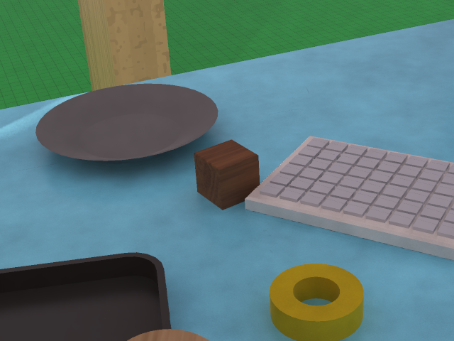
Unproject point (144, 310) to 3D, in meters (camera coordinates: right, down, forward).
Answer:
(-0.058, 0.099, 0.542)

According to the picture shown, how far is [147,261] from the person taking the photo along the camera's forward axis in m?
0.568

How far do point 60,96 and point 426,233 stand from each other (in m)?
2.341

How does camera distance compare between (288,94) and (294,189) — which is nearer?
(294,189)

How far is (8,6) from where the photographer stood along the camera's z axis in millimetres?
3885

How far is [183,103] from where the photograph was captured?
32.83 inches

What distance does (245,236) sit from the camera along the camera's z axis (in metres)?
0.622

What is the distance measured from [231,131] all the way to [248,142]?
3.3cm

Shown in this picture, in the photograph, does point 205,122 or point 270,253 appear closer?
point 270,253

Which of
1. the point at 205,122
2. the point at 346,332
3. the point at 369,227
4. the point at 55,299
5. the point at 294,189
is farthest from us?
the point at 205,122

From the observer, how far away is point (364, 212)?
61.4cm

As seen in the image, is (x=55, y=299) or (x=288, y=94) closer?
(x=55, y=299)

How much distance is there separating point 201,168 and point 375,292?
0.197 metres

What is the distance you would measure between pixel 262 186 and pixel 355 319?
18.5 centimetres

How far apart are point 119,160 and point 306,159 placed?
0.577 ft

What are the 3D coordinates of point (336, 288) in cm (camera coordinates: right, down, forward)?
(7.6, 8.1, 53.0)

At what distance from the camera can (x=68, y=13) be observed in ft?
12.121

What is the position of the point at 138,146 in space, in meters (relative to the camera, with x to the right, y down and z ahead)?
(-0.089, -0.024, 0.770)

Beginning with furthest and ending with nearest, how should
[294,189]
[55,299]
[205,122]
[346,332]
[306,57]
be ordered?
[306,57], [205,122], [294,189], [55,299], [346,332]

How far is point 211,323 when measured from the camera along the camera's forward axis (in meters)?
0.529

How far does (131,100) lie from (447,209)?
0.387 m

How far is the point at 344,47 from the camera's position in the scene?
0.998 m

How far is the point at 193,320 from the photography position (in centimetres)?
53.3
